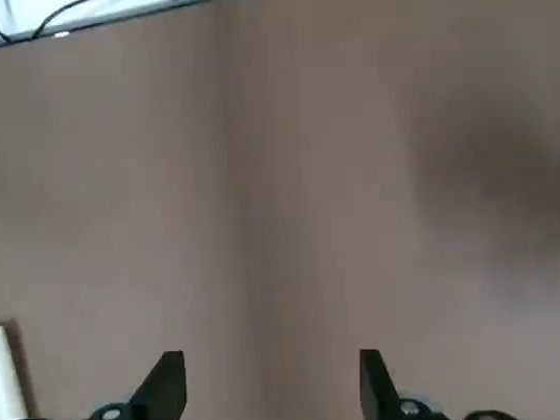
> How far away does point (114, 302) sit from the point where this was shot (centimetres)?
57.3 centimetres.
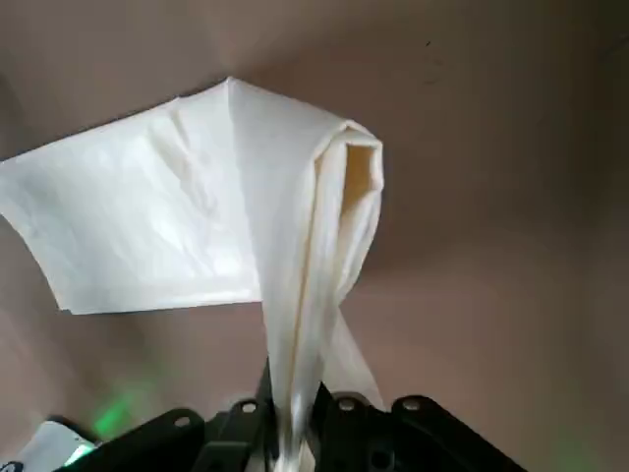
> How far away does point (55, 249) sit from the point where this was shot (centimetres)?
54.7 centimetres.
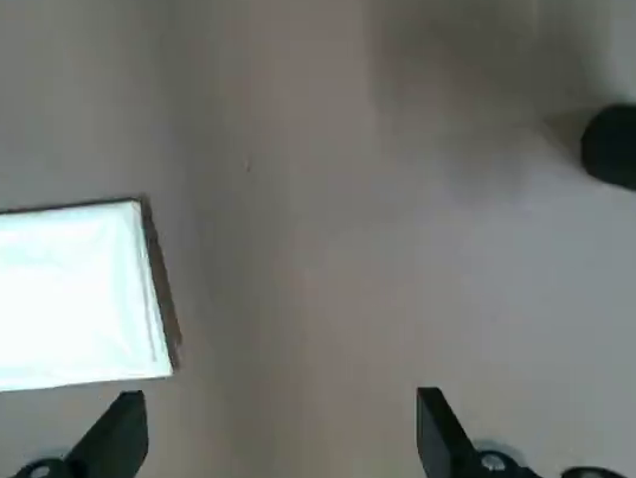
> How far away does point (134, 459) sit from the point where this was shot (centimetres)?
13.7 centimetres.
